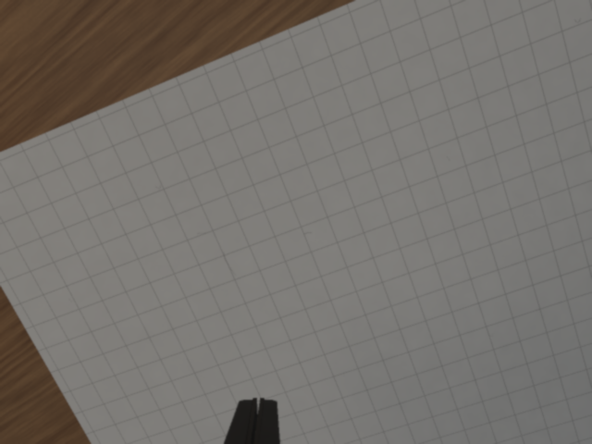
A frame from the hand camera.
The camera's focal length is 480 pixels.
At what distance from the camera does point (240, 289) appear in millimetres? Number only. 206
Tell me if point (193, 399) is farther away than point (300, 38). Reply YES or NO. YES
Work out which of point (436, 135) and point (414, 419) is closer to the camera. point (436, 135)
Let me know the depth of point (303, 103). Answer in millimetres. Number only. 185
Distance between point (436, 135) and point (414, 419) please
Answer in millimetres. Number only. 129
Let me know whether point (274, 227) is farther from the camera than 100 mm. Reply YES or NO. YES
